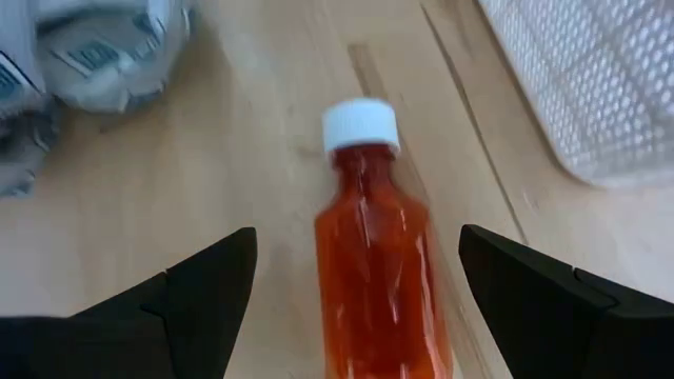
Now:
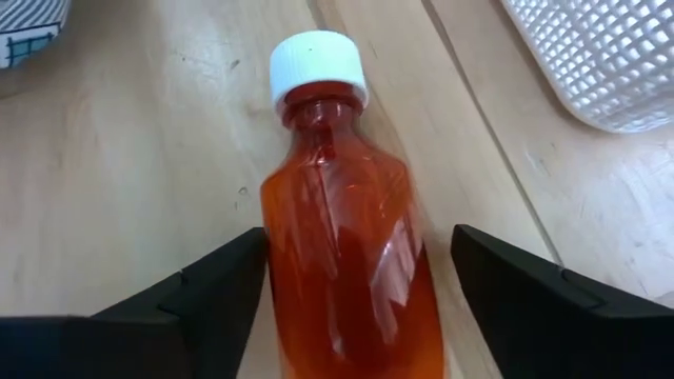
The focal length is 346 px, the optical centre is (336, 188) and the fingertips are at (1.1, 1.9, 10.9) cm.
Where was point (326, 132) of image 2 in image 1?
[367, 180]
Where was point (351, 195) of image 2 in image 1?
[384, 231]
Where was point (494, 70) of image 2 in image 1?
[503, 126]
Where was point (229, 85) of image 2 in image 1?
[285, 128]
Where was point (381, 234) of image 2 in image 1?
[405, 263]
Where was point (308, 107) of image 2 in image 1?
[353, 160]
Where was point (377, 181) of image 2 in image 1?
[404, 221]
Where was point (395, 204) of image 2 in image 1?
[416, 239]
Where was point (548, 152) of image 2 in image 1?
[541, 195]
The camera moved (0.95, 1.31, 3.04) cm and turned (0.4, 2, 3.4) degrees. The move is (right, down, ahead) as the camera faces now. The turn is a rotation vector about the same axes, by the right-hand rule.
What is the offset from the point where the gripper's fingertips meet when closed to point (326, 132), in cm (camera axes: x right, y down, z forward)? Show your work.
Match in image 1: (367, 180)
Lens distortion: small
Corrected for the turn = (367, 180) rotated by (-0.4, -2, -3.4) degrees = (354, 181)
Disparity in y = 181 − 132 = 49 px
Pixels from centre = 181 − 188 = -7 px
Depth = (focal length × move down − pixels from centre × move ahead) ÷ disparity = (346 × 1.31 − (-7) × 3.04) ÷ 49 = (453.26 − (-21.28)) ÷ 49 = 474.54 ÷ 49 = 9.7 cm
Right of the camera = (x − centre x) × depth ÷ focal length = (326 − 336) × 9.7 ÷ 346 = -0.3 cm
Down from the camera = (y − centre y) × depth ÷ focal length = (132 − 188) × 9.7 ÷ 346 = -1.6 cm
From the fingertips = (right, down, depth) − fingertips = (-0.3, -1.6, 9.7) − (1.1, 1.9, 10.9) = (-1.4, -3.5, -1.2) cm
Would closing now pinch that exact spot? no
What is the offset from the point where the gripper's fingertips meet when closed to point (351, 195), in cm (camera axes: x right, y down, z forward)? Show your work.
Match in image 1: (384, 231)
Lens distortion: small
Corrected for the turn = (384, 231) rotated by (-0.4, -2, -3.4) degrees = (374, 231)
Disparity in y = 231 − 195 = 36 px
Pixels from centre = 231 − 188 = 43 px
Depth = (focal length × move down − pixels from centre × move ahead) ÷ disparity = (346 × 1.31 − 43 × 3.04) ÷ 36 = (453.26 − 130.72) ÷ 36 = 322.54 ÷ 36 = 9.0 cm
Right of the camera = (x − centre x) × depth ÷ focal length = (351 − 336) × 9.0 ÷ 346 = 0.4 cm
Down from the camera = (y − centre y) × depth ÷ focal length = (195 − 188) × 9.0 ÷ 346 = 0.2 cm
From the fingertips = (right, down, depth) − fingertips = (0.4, 0.2, 9.0) − (1.1, 1.9, 10.9) = (-0.7, -1.7, -1.9) cm
Would closing now pinch that exact spot? no
